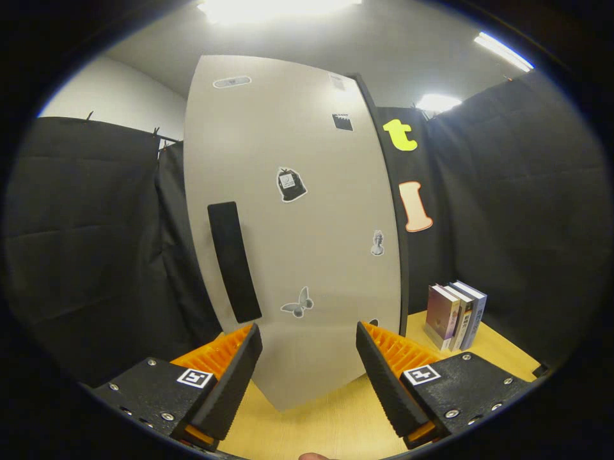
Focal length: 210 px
The distance from the camera to the spot at pixel [388, 124] comes out to 104.5 cm.
The distance from the camera to the spot at pixel [414, 276] comes out to 97.3 cm.
The distance from the camera to the spot at pixel [491, 227] comes out to 72.2 cm.
